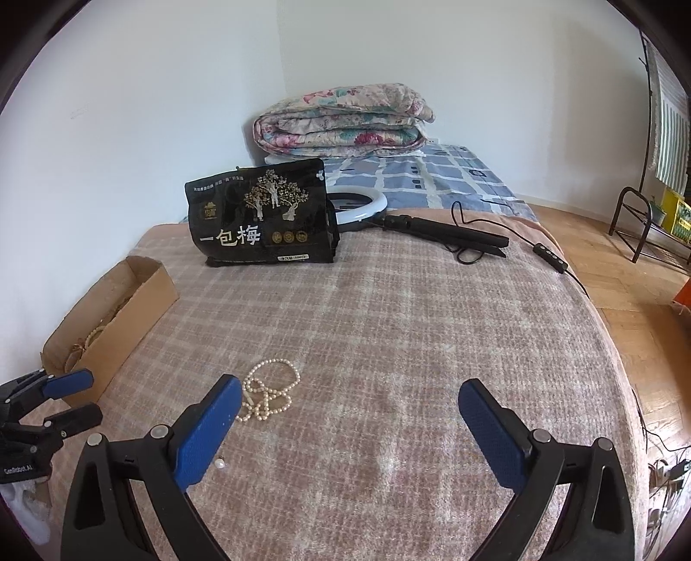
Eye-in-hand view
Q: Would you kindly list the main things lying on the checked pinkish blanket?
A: Black bag, white ring, pearl strand, open box
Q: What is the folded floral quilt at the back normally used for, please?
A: Keeping warm in bed
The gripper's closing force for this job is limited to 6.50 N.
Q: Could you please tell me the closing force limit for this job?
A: The closing force limit is 6.50 N.
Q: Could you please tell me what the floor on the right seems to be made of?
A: Wood
Q: Would you say the folded quilt at column 341, row 121 or the loose pearl at column 220, row 464 is farther from the camera?
A: The folded quilt
Q: What's the range from the camera to the spot at pixel column 310, row 447?
A: Approx. 19.0 centimeters
Q: Figure out whether the spot at pixel column 478, row 354 or the spot at pixel column 334, row 500 is nearer the camera.
A: The spot at pixel column 334, row 500
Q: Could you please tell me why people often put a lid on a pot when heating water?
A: A lid keeps the heat in, so the water boils sooner.
